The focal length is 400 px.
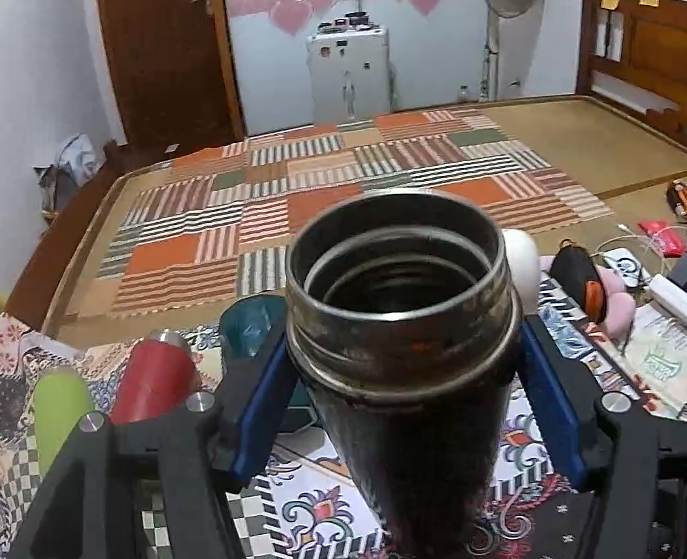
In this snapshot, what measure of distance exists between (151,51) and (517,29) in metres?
2.315

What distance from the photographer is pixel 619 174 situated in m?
0.848

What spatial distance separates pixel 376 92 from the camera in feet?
5.490

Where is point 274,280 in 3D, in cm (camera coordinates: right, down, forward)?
(-12.5, 0.4, 72.1)

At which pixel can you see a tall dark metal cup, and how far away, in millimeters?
(411,387), 82 millimeters

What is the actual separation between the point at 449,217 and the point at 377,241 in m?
0.022

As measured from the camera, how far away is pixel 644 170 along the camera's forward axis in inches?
33.32

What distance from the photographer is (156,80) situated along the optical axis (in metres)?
2.289

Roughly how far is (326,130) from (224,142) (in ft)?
5.248

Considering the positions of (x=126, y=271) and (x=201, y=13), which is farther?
(x=201, y=13)

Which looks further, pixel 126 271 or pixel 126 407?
pixel 126 271

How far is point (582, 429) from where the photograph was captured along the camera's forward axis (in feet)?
0.219

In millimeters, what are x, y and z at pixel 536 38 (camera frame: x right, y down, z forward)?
(949, -1205, 1588)

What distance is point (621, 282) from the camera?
52.1 cm

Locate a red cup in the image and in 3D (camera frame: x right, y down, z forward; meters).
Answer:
[156,380], at (-0.142, 0.078, 0.273)

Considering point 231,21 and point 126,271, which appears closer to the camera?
point 126,271

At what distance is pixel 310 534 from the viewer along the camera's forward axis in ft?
0.725

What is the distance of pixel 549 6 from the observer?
1.393 m

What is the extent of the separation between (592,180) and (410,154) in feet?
1.637
